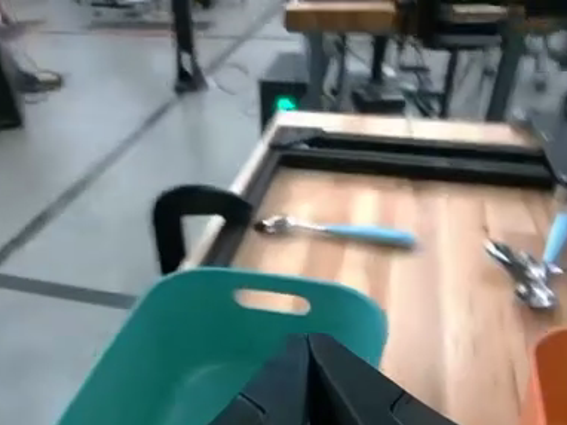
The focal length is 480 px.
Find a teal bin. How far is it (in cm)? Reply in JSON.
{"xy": [195, 342], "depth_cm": 32.3}
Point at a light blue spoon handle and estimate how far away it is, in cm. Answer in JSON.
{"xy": [376, 235], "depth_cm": 45.3}
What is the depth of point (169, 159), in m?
2.530
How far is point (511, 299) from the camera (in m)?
0.391
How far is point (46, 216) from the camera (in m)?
2.122
